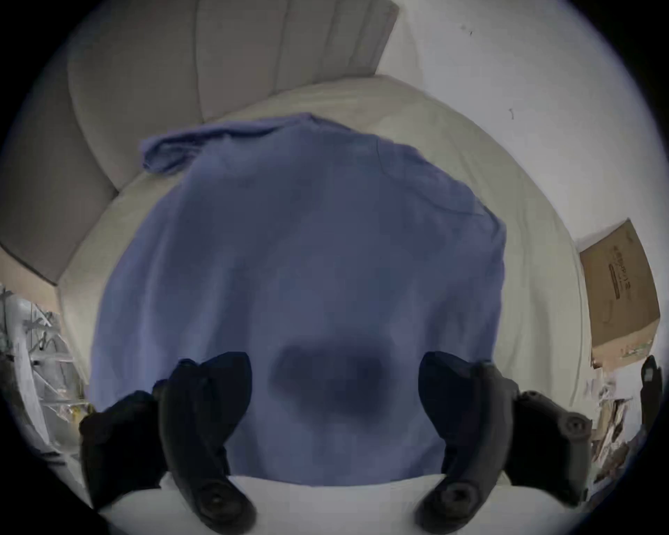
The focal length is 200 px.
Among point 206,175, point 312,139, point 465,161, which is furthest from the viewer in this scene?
point 465,161

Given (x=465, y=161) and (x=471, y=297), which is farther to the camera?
(x=465, y=161)

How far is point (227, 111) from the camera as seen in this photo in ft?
0.694

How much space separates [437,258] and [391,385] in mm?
129

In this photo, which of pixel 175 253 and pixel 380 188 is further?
pixel 380 188

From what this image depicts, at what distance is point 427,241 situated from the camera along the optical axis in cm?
19.1

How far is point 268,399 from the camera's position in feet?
0.411

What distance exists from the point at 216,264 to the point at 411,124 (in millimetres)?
404

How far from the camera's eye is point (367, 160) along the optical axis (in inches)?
8.54

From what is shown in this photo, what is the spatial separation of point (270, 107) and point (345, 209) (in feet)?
0.767

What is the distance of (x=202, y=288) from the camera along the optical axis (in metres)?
0.147

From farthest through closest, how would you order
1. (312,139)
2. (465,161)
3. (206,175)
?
(465,161), (312,139), (206,175)

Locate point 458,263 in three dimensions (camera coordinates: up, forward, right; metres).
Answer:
(0.005, 0.186, 0.132)

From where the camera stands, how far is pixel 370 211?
193 mm

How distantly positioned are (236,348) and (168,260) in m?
0.107

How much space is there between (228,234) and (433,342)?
21.2 centimetres

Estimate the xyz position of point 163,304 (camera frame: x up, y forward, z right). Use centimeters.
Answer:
(-3.3, 13.4, -15.6)

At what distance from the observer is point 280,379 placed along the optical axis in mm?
133

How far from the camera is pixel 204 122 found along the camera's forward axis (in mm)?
193

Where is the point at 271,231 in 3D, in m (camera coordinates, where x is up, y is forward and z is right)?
(0.034, 0.174, -0.058)

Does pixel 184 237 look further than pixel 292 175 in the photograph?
No

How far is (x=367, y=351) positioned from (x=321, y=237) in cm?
10.7

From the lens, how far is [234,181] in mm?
180
